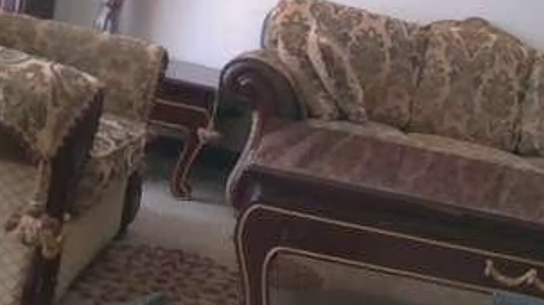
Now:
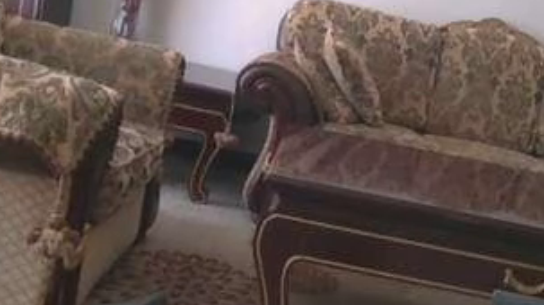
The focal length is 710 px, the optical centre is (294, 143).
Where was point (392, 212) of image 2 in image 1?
[374, 203]
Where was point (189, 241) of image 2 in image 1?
[171, 236]
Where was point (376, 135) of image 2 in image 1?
[359, 131]
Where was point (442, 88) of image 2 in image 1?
[425, 86]
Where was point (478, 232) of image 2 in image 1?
[459, 223]
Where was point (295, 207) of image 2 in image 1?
[277, 198]
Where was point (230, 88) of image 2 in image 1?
[214, 84]
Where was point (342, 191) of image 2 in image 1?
[323, 181]
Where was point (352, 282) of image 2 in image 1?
[335, 277]
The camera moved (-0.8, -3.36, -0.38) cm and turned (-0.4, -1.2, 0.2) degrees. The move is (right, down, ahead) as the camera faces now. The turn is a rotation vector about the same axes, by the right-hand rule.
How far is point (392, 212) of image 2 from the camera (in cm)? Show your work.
In image 1: (374, 203)
Lens distortion: small
Without the rotation = (374, 203) rotated by (0.4, 1.2, -0.2) degrees = (389, 198)
Parallax in y = 198 - 212 = -14 px
Pixels from centre = 198 - 143 = 55 px
Depth = (focal length * move down - pixels from centre * move ahead) / parallax = (710 * (-3.36) - 55 * (-0.38)) / (-14) = (-2385.6 - (-20.9)) / (-14) = -2364.7 / (-14) = 168.9 cm
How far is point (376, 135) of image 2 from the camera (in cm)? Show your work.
In image 1: (359, 131)
Lens distortion: small
Without the rotation = (359, 131) rotated by (0.4, 1.2, -0.2) degrees = (374, 126)
Parallax in y = 126 - 135 = -9 px, too small to triangulate
Depth: about 286.6 cm
